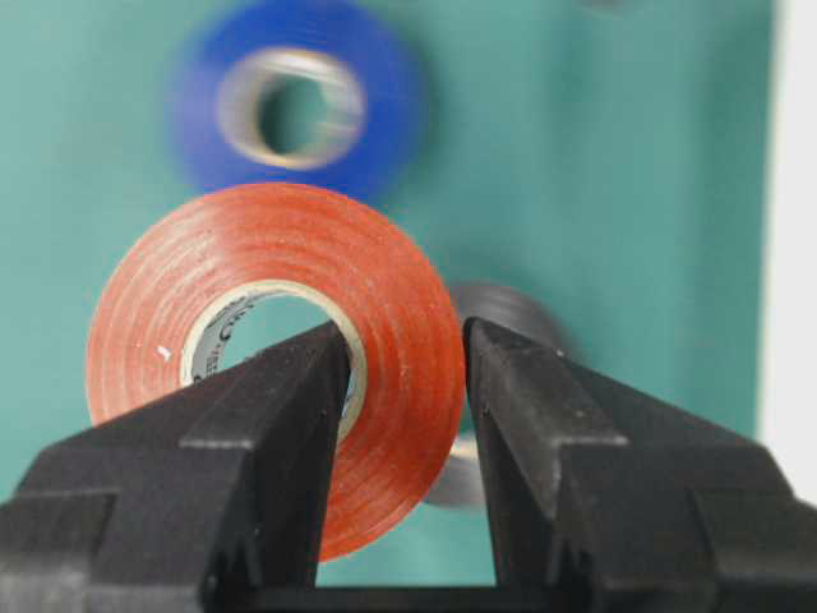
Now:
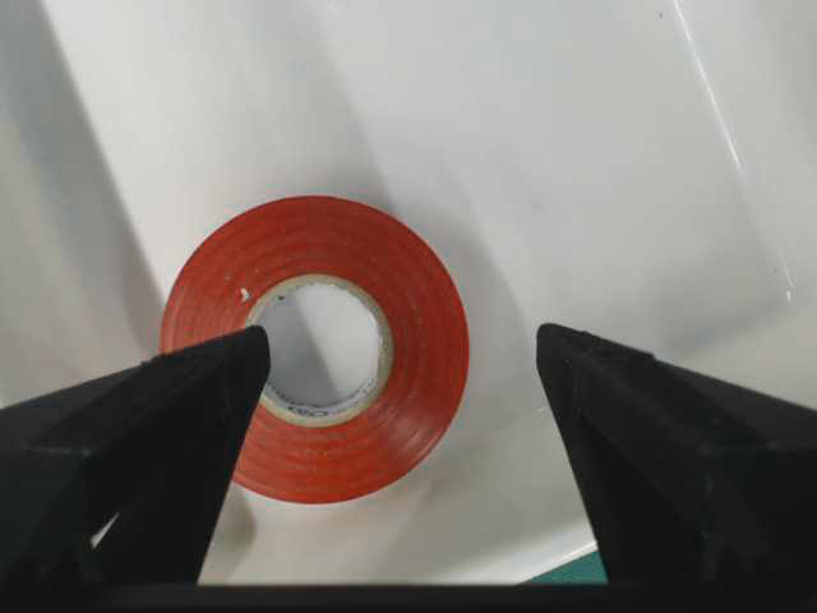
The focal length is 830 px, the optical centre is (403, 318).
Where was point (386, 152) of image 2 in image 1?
out of view
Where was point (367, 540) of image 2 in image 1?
out of view
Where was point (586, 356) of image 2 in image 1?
on the gripper
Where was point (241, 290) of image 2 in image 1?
moved
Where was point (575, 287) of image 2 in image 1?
out of view
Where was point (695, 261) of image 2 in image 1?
out of view
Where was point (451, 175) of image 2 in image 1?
out of view
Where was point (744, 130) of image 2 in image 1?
out of view
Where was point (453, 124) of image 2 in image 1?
out of view
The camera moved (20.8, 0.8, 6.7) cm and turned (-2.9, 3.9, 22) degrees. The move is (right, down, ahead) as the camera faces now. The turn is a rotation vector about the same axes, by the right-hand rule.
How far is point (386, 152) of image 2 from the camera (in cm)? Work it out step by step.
In image 1: out of view, so can't triangulate
Estimated depth: about 22.1 cm
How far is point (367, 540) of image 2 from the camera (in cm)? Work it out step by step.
In image 1: out of view, so can't triangulate
Estimated depth: about 20.5 cm
